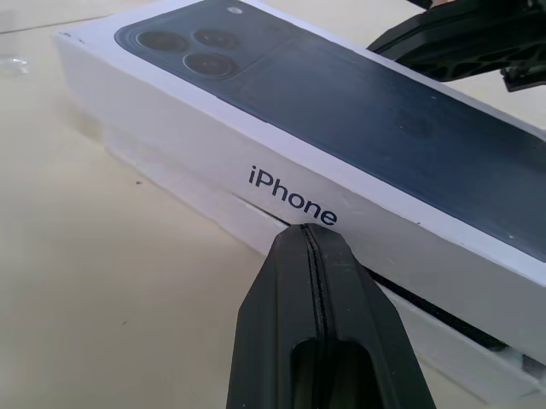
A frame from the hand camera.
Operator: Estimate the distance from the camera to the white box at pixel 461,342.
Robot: ~0.097 m
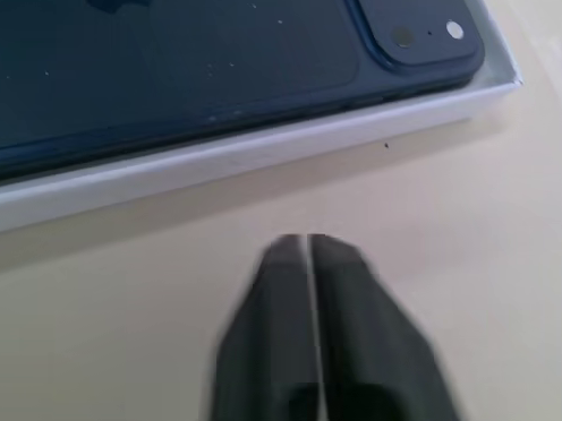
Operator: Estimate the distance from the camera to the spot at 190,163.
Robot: ~0.109 m
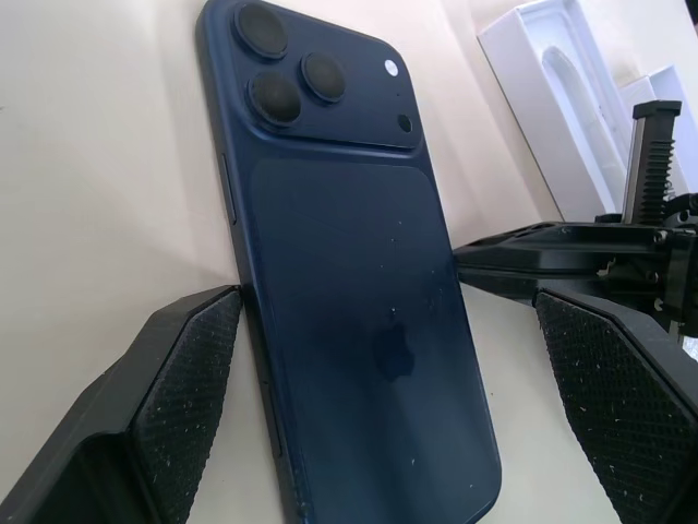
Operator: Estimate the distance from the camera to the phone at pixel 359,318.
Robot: ~0.110 m
